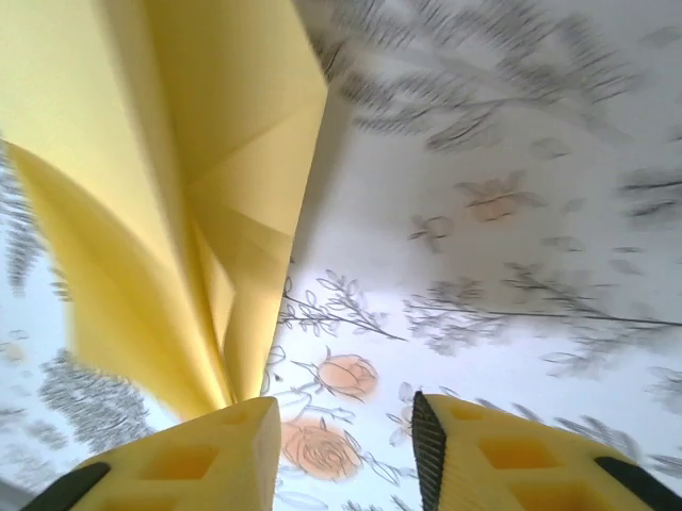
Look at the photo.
### How far sideways, vertically and forward or back is the pale-yellow paper sheet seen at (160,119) from the tool tip? Answer in inches. No need to be exact. Number only. Count right and down and forward as positive.
[-2, -2, +2]

